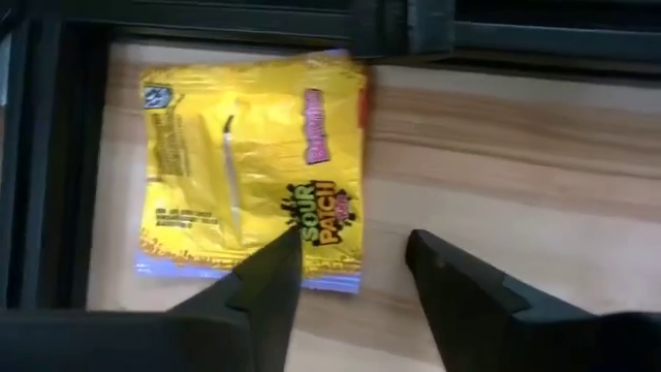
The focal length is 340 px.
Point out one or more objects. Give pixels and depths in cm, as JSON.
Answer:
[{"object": "yellow Sour Patch packet", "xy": [253, 169], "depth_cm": 9.6}]

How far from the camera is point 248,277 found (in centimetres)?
7.1

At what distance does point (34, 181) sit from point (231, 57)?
81 millimetres

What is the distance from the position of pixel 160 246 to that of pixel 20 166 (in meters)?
0.058

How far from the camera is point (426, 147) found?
96 mm

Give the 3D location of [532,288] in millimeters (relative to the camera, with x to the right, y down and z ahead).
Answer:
(41, 20, 68)

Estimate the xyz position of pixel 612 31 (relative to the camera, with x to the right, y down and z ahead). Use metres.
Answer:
(0.068, -0.038, 0.080)

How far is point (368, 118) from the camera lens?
0.316 ft

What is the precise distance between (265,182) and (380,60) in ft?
0.150

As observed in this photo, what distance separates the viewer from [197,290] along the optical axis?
0.376 ft

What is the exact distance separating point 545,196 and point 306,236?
6.7 cm

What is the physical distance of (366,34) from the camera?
0.084 m

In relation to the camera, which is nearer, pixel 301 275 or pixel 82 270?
pixel 301 275

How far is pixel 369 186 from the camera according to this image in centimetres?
9.9

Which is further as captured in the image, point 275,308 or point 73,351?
point 275,308

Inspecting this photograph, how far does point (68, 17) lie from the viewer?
0.358 ft

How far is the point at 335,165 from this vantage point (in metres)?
0.094

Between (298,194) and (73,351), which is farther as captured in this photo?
(298,194)
